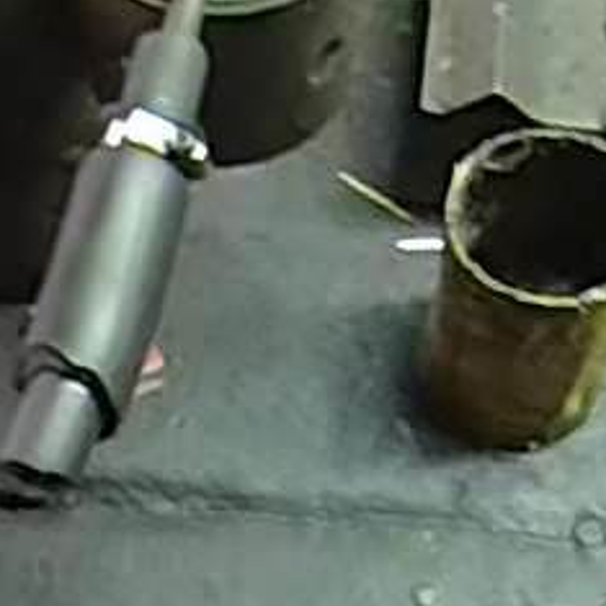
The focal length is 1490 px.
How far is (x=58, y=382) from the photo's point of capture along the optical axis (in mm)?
351

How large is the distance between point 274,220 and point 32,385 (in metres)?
0.313

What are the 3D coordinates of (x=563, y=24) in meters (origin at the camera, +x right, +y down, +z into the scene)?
(0.106, -0.114, 0.614)

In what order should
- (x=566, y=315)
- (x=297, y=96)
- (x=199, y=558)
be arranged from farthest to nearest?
(x=199, y=558), (x=566, y=315), (x=297, y=96)

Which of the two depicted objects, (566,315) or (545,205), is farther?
(545,205)

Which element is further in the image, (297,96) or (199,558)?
(199,558)

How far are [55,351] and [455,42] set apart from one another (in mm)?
308

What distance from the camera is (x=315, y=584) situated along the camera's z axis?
0.582 m

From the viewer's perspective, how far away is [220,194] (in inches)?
26.07

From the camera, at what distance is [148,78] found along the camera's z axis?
0.395m

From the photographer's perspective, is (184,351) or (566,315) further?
(184,351)

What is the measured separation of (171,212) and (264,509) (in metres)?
0.245

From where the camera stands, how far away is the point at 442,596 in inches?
22.79

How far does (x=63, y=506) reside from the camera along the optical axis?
23.76 inches

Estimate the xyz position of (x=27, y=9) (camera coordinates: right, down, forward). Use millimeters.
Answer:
(-89, -95, 479)

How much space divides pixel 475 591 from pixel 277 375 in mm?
122

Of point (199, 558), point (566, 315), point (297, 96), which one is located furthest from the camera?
point (199, 558)

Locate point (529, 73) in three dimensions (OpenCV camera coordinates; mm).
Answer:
(91, -93, 605)

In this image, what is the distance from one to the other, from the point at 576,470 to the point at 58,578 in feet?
0.696

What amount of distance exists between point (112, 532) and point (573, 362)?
19.5 cm

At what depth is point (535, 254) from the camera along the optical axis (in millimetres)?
606

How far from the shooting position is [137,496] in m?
0.602

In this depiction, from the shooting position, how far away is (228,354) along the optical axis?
2.063ft
